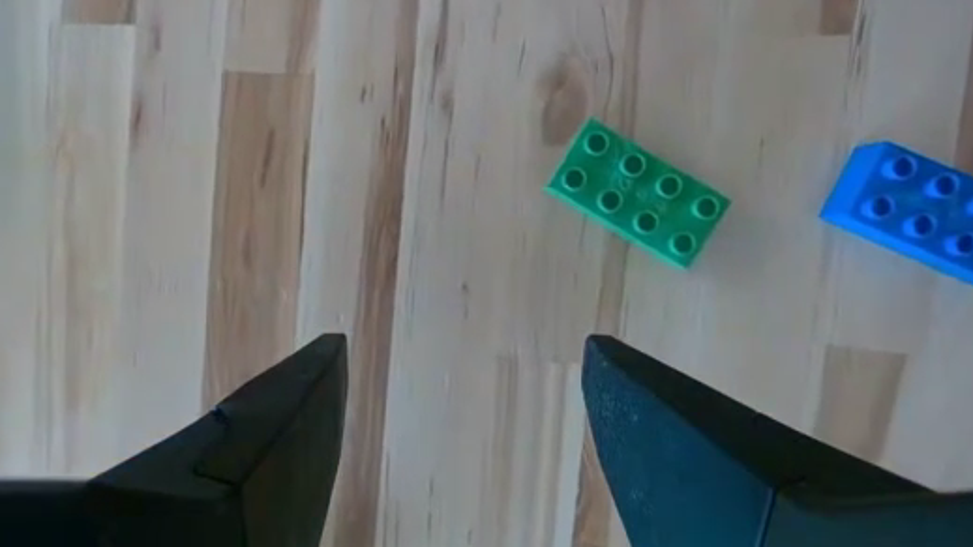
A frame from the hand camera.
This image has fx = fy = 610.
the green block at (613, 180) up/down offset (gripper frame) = up: 0.004m
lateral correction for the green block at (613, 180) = right: 0.065m
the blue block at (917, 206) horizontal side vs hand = right
